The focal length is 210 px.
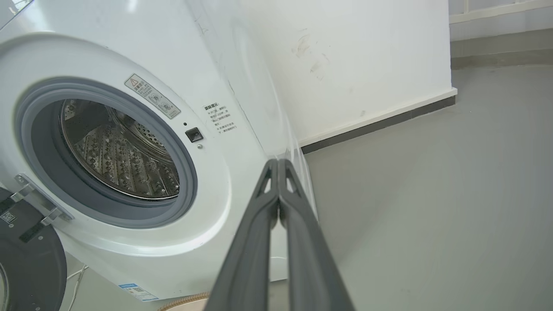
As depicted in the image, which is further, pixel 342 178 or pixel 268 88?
pixel 342 178

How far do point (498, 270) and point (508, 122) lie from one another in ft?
1.882

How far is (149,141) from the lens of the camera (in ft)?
2.737

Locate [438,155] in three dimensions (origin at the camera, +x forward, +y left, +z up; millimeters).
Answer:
(725, -563, -8)

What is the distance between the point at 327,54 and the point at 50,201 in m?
0.953

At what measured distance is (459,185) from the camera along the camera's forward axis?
0.606 meters

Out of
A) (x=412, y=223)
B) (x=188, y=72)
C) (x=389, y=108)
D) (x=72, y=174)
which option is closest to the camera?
(x=188, y=72)

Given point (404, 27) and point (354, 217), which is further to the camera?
point (404, 27)

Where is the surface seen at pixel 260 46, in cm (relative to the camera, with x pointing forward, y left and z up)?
(83.7, 5.9, 42.2)

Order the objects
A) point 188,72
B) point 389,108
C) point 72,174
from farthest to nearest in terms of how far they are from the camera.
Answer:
point 389,108
point 72,174
point 188,72

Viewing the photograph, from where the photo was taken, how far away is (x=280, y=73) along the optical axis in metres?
0.888

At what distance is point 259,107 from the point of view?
1.373 ft

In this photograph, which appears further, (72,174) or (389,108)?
(389,108)

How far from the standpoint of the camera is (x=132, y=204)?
21.28 inches

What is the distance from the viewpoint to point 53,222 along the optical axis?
464 millimetres

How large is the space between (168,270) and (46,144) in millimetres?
406

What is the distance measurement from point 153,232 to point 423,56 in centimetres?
109.4

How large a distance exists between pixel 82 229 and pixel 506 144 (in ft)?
4.059

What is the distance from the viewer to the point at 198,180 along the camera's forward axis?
0.415 m

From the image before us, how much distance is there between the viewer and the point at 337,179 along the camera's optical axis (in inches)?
33.14

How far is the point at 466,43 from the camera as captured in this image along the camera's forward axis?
1185mm

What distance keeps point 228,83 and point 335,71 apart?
2.285ft

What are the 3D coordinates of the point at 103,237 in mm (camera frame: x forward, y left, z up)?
(524, 435, -214)
